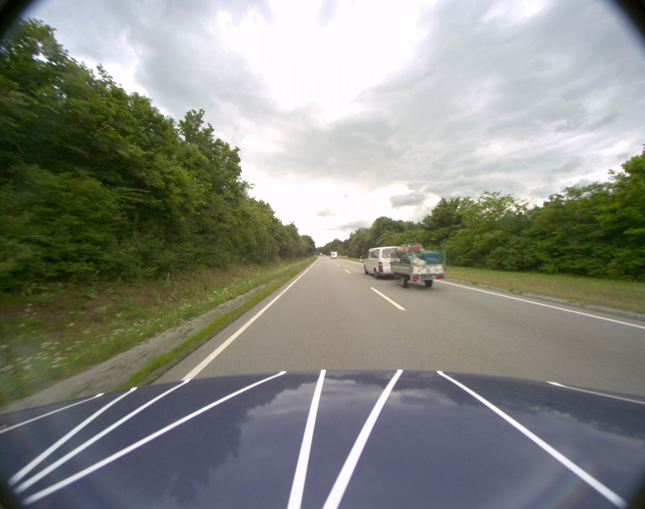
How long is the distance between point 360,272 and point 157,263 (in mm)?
14010

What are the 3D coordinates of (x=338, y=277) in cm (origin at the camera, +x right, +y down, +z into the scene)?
(106, 144, 1608)

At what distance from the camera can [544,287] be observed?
40.1 ft

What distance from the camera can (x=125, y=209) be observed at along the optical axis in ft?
25.8

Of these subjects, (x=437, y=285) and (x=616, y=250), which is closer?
(x=437, y=285)

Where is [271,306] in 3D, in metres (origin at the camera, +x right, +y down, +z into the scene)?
(-1.75, 1.64, 7.56)

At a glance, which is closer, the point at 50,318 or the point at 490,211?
the point at 50,318

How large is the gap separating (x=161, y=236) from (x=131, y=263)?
1535mm

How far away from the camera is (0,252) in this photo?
16.4 ft

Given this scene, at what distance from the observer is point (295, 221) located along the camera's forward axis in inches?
2717

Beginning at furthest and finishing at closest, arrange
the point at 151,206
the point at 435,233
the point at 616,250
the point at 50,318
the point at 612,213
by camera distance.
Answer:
the point at 435,233 → the point at 612,213 → the point at 616,250 → the point at 151,206 → the point at 50,318

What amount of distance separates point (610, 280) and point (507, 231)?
980cm

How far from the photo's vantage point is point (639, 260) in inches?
529

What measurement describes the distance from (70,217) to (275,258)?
27.6 meters

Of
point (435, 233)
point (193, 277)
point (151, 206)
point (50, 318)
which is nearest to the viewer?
point (50, 318)

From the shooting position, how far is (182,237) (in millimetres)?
10158

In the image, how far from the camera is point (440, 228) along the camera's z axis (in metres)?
37.5

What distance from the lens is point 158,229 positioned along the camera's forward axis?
960cm

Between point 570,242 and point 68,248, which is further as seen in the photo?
point 570,242

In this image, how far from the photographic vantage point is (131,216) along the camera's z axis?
29.6 ft

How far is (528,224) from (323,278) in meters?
21.2

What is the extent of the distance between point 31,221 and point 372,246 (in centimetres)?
7513

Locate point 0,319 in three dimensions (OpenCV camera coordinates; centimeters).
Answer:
(-669, 130, 469)
